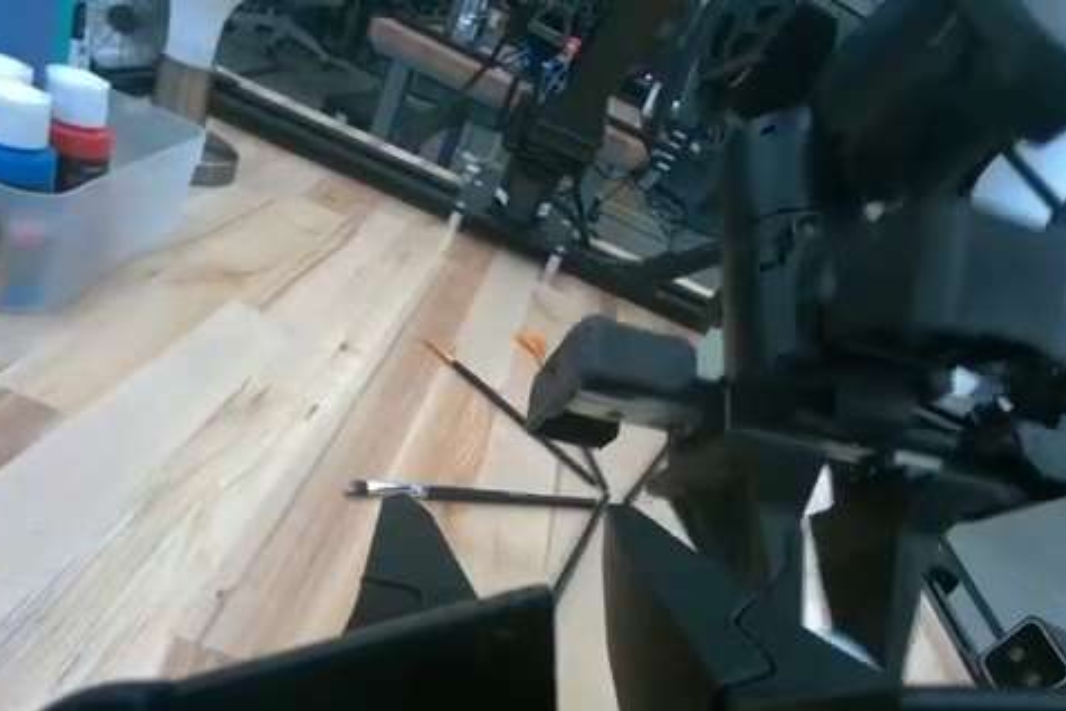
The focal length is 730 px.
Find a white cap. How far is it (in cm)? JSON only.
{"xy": [12, 103], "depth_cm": 30.2}
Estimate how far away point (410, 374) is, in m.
0.452
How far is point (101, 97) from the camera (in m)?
0.357
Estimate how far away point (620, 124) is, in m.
1.956
